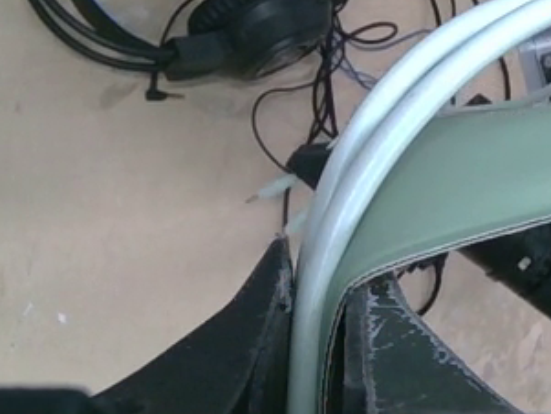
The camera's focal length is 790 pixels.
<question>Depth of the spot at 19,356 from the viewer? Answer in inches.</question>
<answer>20 inches</answer>
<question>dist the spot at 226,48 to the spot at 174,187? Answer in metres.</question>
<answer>0.11 metres</answer>
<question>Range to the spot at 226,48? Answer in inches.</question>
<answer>21 inches</answer>
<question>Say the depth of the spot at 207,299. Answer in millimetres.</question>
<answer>576 millimetres</answer>
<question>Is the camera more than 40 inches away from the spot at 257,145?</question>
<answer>no</answer>
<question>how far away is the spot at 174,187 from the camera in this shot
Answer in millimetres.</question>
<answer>575 millimetres</answer>
